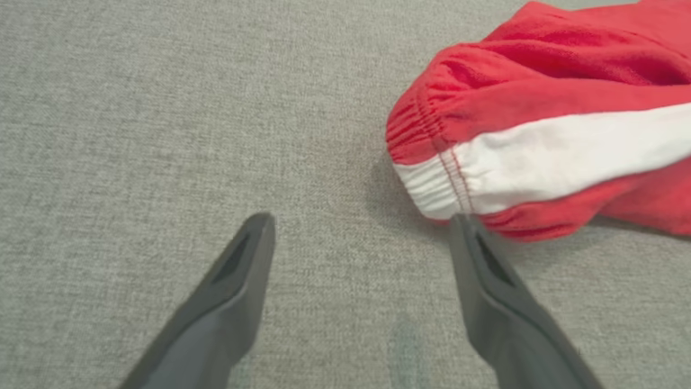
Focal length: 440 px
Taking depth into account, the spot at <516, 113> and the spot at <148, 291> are 11.6 centimeters apart.
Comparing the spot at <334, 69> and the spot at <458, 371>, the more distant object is the spot at <334, 69>.
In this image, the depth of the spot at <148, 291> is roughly 11.8 centimeters.
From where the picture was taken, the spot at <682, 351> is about 14.2 centimeters away.
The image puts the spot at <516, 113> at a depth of 12.9 centimeters.
